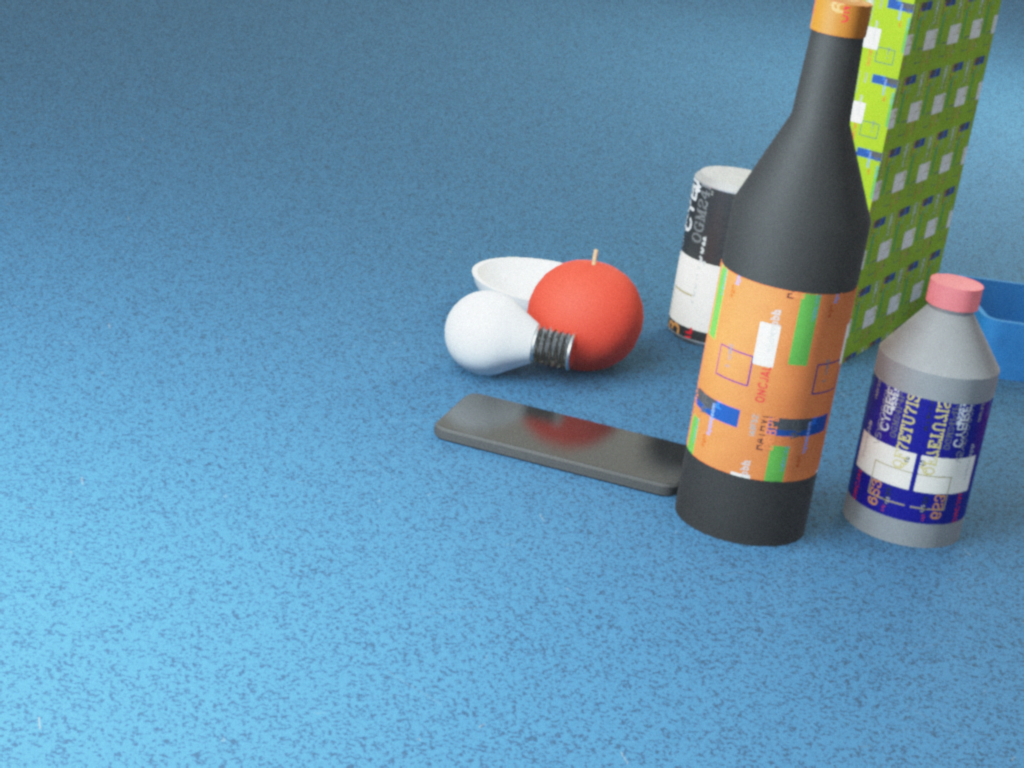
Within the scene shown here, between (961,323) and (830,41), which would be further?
(961,323)

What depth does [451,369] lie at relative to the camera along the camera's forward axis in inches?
51.63

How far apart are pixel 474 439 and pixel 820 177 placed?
10.62 inches

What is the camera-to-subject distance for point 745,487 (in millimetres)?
1099

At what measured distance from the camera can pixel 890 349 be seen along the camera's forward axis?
1.129 m

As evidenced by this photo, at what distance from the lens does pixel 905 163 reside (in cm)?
143.3

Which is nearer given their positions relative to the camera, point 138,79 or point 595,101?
point 138,79

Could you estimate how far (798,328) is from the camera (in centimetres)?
106.6

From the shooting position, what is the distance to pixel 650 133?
2.094 meters

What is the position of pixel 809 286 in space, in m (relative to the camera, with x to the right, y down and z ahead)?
(0.159, -0.052, 1.058)

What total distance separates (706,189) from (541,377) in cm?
19.5

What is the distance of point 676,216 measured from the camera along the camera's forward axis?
1.780 meters

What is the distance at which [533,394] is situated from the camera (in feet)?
4.231

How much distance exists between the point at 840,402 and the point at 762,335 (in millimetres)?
310

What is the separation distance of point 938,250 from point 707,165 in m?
0.456

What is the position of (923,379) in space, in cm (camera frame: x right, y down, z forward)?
(23.1, -0.3, 111.1)

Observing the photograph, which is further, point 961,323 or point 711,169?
point 711,169
